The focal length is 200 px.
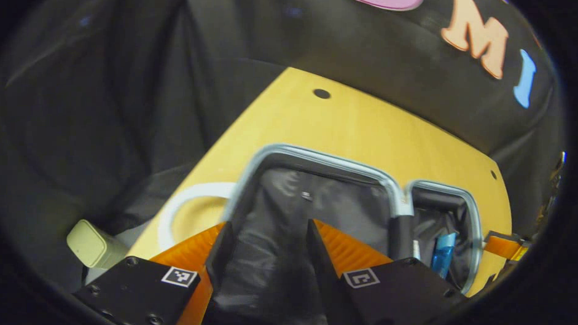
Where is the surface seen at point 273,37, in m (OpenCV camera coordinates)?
(-0.042, -0.446, 0.505)

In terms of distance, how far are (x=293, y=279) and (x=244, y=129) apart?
1.009 ft

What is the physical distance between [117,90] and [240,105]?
1.615ft

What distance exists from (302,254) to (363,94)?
1.897 ft

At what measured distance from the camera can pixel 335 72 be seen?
563 millimetres

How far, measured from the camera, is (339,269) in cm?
8.1

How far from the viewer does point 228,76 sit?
0.649m

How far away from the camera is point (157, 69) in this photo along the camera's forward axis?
1.536 ft

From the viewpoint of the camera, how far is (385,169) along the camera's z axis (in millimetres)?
384

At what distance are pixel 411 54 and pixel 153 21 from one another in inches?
30.61

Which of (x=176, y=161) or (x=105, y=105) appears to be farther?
(x=176, y=161)

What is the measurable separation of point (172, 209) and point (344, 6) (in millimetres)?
656

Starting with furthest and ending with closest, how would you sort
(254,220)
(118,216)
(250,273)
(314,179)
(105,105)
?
1. (118,216)
2. (105,105)
3. (314,179)
4. (254,220)
5. (250,273)

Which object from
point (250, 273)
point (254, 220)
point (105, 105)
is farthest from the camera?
point (105, 105)

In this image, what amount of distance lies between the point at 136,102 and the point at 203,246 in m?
0.654

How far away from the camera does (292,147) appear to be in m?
0.275

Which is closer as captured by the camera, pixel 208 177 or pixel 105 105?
pixel 208 177

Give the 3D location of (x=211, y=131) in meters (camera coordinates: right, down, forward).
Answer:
(-0.355, -0.160, 0.841)

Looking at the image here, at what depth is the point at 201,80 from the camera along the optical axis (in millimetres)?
636

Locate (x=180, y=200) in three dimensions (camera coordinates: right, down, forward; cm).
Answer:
(-14.3, 6.1, 22.9)

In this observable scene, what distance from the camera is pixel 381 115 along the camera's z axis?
52.5 centimetres

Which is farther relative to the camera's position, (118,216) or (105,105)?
(118,216)

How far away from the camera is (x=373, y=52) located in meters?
0.463
